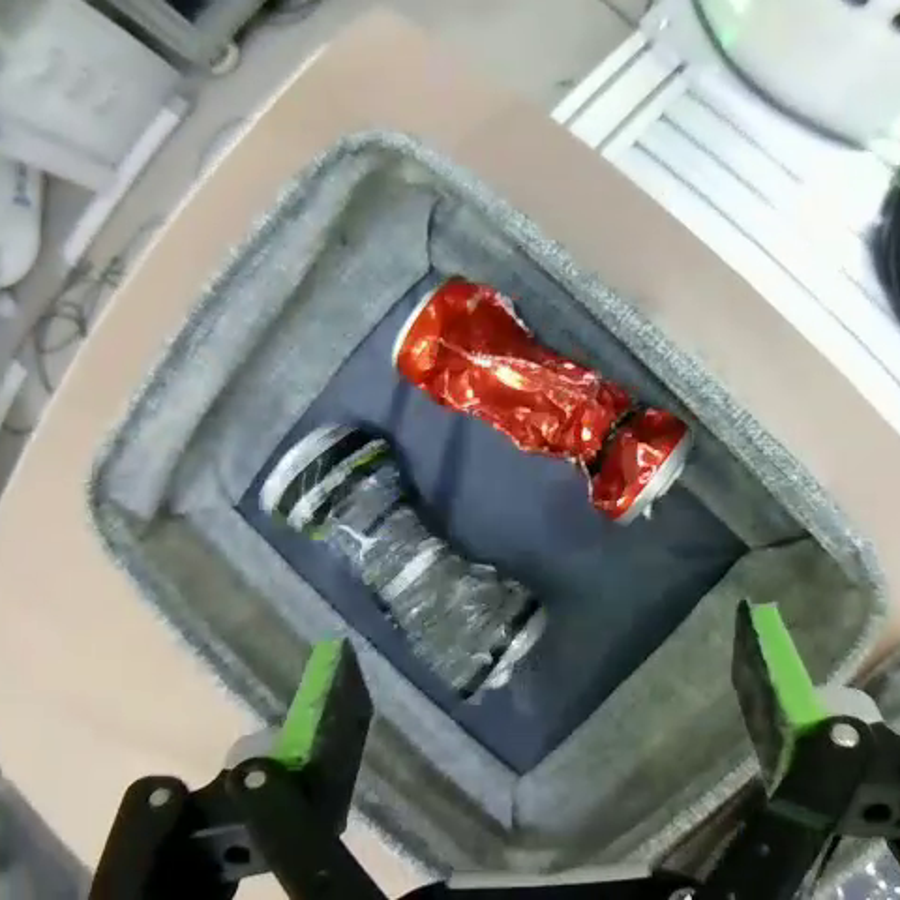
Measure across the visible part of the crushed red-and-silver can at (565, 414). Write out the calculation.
Physical size ≈ 12.3 cm
Edge pixels: (416, 310), (669, 488)
Size in pixels = sqrt((669 - 416)^2 + (488 - 310)^2) = 309 px
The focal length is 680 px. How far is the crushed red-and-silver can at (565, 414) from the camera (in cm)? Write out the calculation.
Distance from the camera = focal length * physical size / size in pixels = 680 * 12.3 / 309 = 27.1 cm
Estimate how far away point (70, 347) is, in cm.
126.5
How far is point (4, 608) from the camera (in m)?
0.380
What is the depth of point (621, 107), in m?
0.443
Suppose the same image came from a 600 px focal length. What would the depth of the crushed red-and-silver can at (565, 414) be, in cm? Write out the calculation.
Distance from the camera = focal length * physical size / size in pixels = 600 * 12.3 / 309 = 23.9 cm
